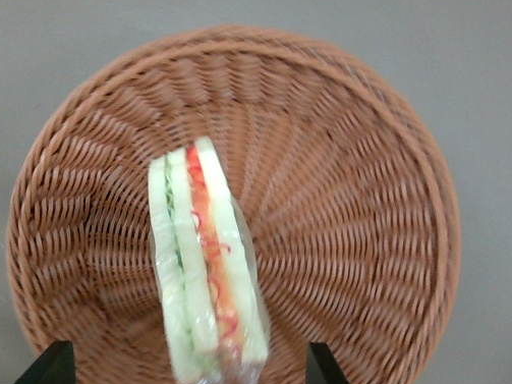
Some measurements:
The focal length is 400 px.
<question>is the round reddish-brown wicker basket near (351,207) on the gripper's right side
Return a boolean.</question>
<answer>true</answer>
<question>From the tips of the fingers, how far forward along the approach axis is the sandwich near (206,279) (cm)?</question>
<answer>4.4 cm in the pointing direction.</answer>
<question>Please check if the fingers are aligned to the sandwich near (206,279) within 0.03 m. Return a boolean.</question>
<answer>true</answer>
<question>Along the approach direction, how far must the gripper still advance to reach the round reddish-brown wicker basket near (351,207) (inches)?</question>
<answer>5.3 in or so.</answer>
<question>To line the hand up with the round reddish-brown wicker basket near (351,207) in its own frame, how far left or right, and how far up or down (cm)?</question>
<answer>Go 10.8 cm right and 4.2 cm up.</answer>
